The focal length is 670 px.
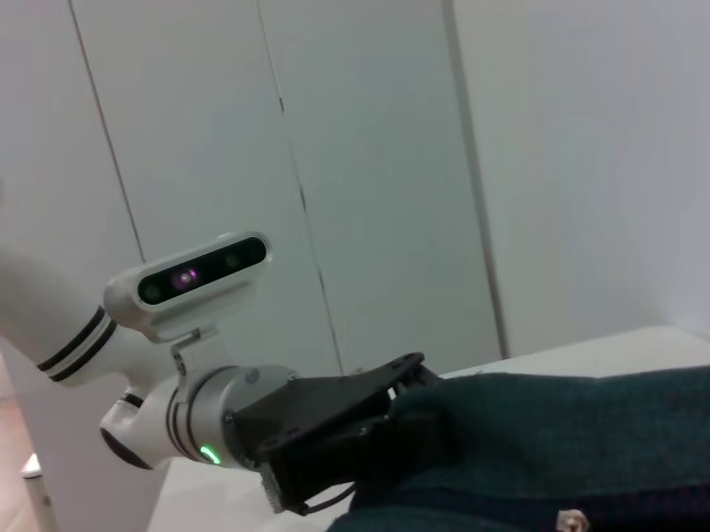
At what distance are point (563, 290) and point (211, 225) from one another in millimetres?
624

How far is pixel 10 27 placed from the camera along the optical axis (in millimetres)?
1145

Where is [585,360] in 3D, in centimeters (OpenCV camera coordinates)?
(25.5, 10.6, 77.5)

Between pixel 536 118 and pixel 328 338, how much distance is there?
571 millimetres

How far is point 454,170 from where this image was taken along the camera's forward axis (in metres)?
1.231

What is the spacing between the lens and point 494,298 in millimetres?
1286

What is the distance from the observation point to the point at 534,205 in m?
1.028

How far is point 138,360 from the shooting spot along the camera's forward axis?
0.462m

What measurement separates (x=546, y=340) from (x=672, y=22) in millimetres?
615

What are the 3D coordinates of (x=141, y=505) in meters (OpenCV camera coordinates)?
(-0.451, 0.485, 1.384)

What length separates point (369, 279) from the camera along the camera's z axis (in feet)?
4.140

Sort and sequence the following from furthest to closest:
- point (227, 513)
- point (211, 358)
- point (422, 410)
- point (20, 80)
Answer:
point (20, 80) > point (227, 513) > point (211, 358) > point (422, 410)

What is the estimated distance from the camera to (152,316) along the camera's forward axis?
0.367 metres

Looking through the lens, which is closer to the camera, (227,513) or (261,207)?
(227,513)

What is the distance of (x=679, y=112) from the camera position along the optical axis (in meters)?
0.638

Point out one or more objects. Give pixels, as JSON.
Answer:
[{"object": "bag", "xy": [577, 442]}]

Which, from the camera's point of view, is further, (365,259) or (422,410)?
(365,259)

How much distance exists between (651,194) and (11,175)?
3.373 ft
